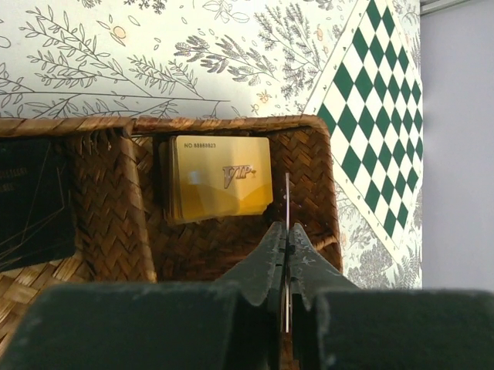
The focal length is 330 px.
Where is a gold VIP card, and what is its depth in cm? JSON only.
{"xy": [218, 171], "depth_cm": 23.2}
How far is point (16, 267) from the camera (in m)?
0.15
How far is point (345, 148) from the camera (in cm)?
41.8
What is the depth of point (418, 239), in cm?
62.5
